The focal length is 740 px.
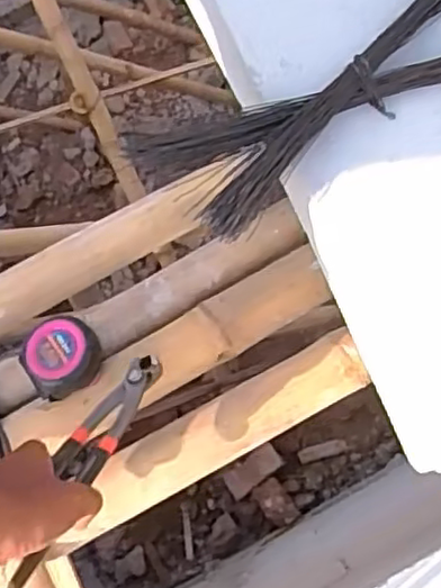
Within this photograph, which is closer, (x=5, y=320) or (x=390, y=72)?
(x=390, y=72)

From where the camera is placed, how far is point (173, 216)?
77.6 cm

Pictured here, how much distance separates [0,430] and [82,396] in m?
0.088

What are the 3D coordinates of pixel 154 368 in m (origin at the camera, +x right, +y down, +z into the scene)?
(-0.062, 0.069, 0.716)

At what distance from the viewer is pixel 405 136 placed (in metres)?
0.536

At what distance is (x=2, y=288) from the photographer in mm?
777

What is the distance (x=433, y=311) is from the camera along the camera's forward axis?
1.733 feet

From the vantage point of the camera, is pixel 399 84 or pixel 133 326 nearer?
pixel 399 84

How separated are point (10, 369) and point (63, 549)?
17.8cm

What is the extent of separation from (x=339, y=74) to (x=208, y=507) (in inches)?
96.45

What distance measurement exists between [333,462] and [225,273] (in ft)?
6.978

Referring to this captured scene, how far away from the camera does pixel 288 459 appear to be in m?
2.761

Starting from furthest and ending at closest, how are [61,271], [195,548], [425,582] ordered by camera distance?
[195,548], [61,271], [425,582]

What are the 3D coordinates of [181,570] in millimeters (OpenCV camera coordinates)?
(-138, 993, 2793)

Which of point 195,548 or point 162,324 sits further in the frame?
point 195,548

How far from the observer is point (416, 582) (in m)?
0.708

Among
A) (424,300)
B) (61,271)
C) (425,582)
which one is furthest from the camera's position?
(61,271)

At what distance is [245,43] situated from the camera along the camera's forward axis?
581mm

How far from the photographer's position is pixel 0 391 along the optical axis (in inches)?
29.52

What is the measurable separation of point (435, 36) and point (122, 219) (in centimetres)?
37.6

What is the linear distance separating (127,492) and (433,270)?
1.218ft

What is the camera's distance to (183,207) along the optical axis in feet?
2.535

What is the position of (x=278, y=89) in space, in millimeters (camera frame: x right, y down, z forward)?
(44, -157, 548)
